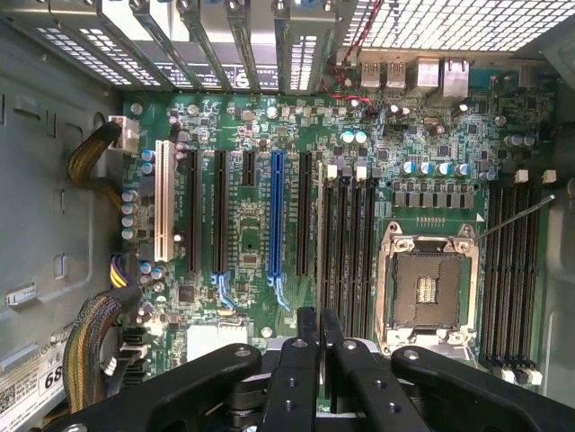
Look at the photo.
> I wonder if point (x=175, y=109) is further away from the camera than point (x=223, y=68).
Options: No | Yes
Yes
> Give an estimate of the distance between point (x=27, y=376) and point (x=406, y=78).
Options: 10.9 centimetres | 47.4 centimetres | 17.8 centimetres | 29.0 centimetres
29.0 centimetres
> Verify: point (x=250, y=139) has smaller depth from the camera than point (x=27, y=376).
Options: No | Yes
No
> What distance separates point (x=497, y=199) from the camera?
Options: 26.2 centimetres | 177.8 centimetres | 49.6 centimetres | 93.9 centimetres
26.2 centimetres
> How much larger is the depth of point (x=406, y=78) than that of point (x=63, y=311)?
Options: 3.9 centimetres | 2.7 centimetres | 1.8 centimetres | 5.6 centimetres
3.9 centimetres
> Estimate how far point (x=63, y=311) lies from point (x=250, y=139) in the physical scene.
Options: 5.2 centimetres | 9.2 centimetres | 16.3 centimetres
16.3 centimetres
